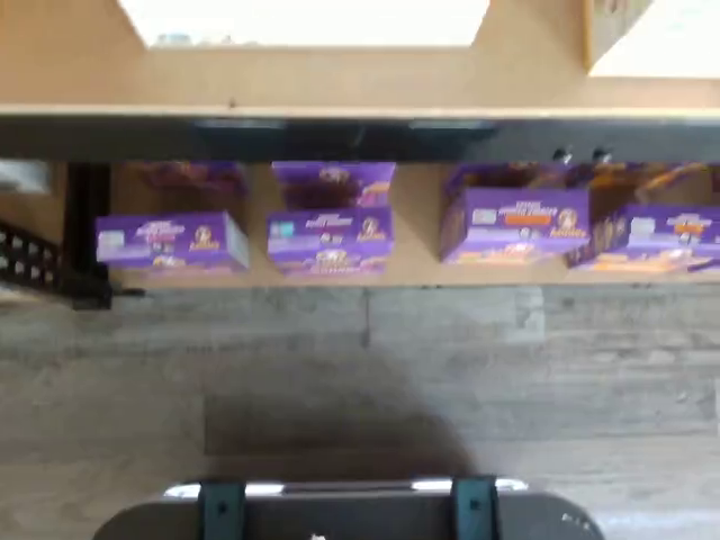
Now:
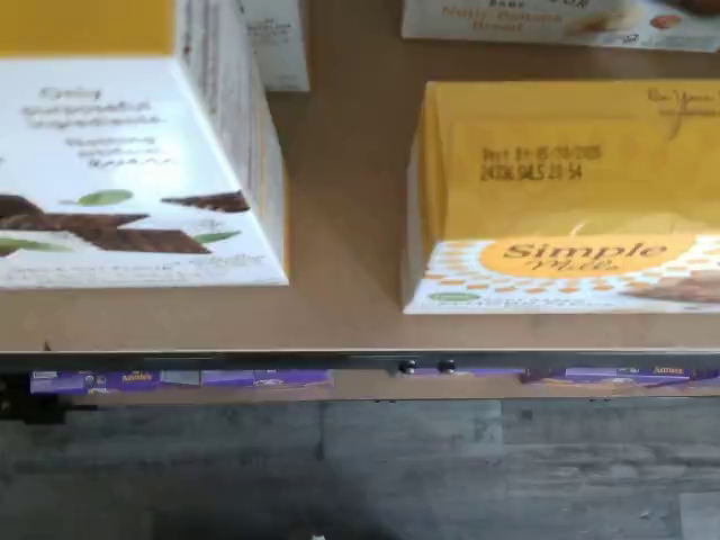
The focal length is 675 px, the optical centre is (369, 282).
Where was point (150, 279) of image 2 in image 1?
[348, 22]
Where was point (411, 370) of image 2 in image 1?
[565, 160]
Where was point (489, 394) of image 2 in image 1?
[536, 279]
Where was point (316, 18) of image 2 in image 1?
out of view
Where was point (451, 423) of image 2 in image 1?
[494, 311]
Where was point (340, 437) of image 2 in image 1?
[385, 324]
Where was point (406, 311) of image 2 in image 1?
[596, 67]
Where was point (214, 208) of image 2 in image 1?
out of view
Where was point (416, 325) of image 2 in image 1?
[600, 87]
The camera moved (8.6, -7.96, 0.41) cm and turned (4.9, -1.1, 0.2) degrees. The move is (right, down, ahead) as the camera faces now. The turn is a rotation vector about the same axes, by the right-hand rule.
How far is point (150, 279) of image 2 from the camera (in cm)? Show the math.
Same point in image 1: (348, 22)
Lens distortion: small
Corrected for the turn = (348, 22) rotated by (-4.9, 1.1, -0.2) degrees = (361, 86)
Shift in x = 361 - 150 = 211 px
Pixels from centre = 361 - 369 = -8 px
Depth = (focal length × move right - pixels from centre × move ahead) / shift = (675 × 8.6 - (-8) × 0.41) / 211 = (5805 - (-3.28)) / 211 = 5808.28 / 211 = 27.5 cm
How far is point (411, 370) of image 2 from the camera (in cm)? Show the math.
Same point in image 1: (565, 160)
Lens distortion: small
Corrected for the turn = (565, 160) rotated by (-4.9, 1.1, -0.2) degrees = (576, 218)
Shift in x = 576 - 411 = 165 px
Pixels from centre = 576 - 369 = 207 px
Depth = (focal length × move right - pixels from centre × move ahead) / shift = (675 × 8.6 - 207 × 0.41) / 165 = (5805 - 84.87) / 165 = 5720.13 / 165 = 34.7 cm
